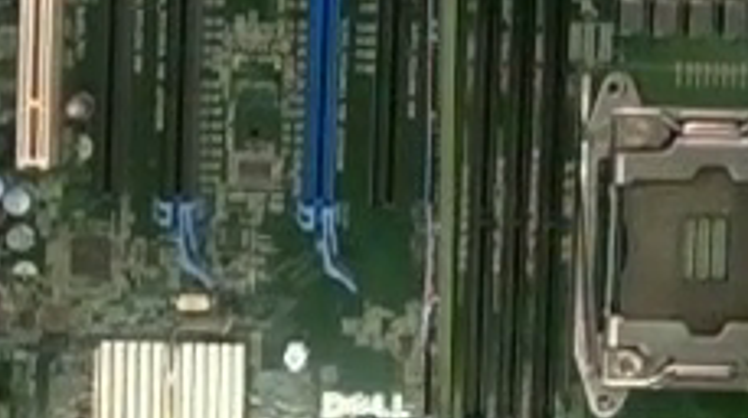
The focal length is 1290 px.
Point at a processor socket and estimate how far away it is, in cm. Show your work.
Location: (703, 207)
Endpoints: (708, 109), (708, 390)
Apparent size = 390 − 109 = 281 px
Physical size ≈ 8.4 cm
Distance from the camera = focal length × physical size / apparent size = 1290 × 8.4 / 281 = 38.6 cm
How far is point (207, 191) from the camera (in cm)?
37.9
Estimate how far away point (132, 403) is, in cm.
37.4
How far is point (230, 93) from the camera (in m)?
0.380
